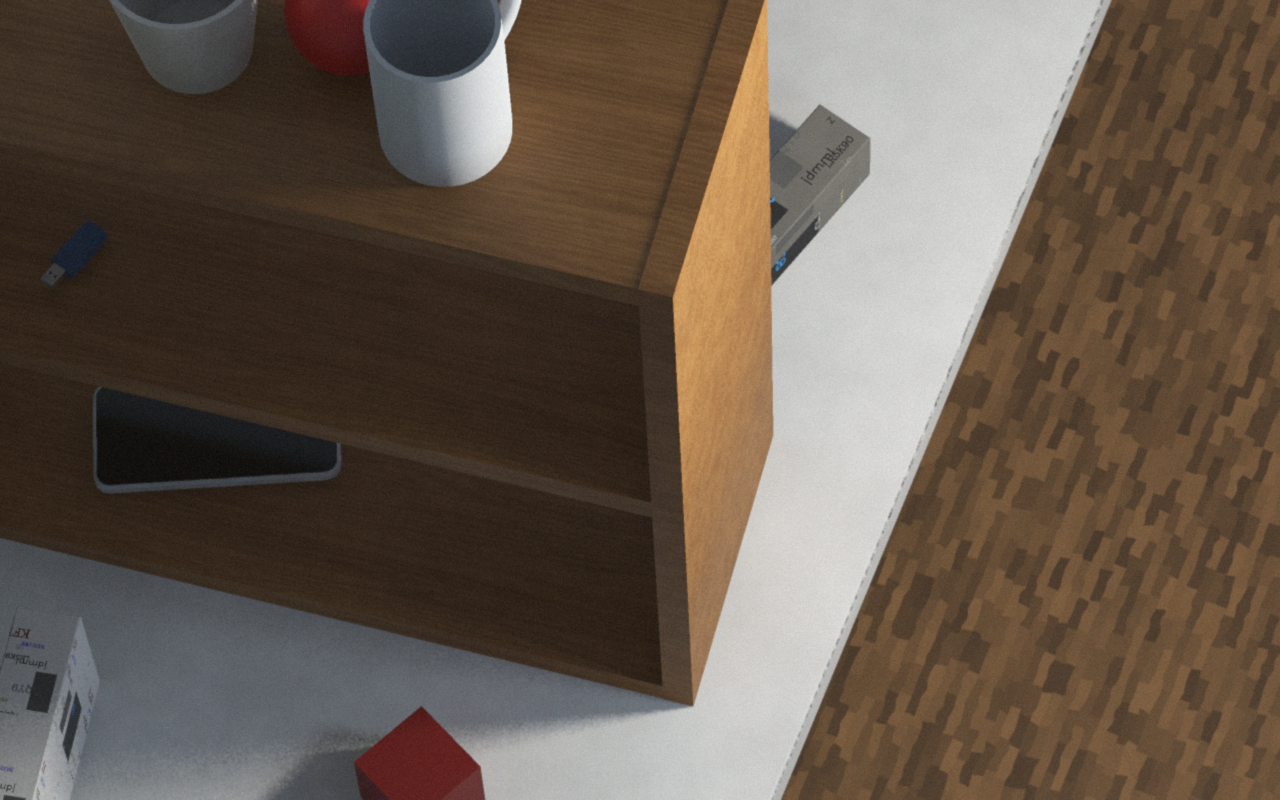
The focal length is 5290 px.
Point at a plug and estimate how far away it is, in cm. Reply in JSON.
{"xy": [74, 254], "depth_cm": 284.1}
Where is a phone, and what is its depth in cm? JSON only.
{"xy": [196, 448], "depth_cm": 305.5}
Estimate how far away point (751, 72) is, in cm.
264.6
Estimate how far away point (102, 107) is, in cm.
261.7
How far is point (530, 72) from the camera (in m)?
2.619
